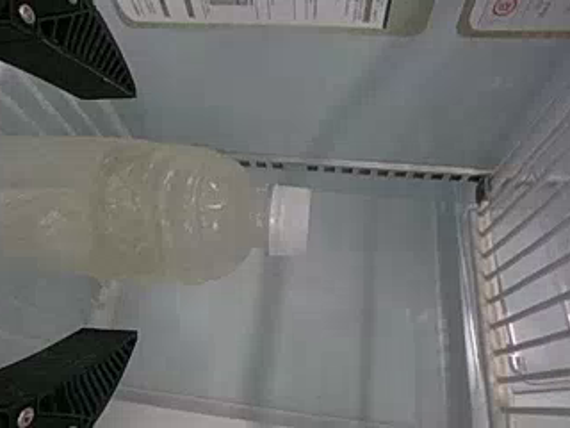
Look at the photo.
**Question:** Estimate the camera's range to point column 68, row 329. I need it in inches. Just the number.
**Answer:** 10.4

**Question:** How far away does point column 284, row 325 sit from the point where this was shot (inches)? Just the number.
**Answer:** 11.6

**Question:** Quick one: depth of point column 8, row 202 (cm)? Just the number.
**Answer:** 14.9

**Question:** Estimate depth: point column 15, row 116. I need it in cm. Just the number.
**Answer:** 19.1

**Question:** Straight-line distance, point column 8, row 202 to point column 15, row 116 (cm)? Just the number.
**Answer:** 6.7

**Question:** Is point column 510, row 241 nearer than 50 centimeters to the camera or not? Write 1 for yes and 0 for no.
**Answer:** 1

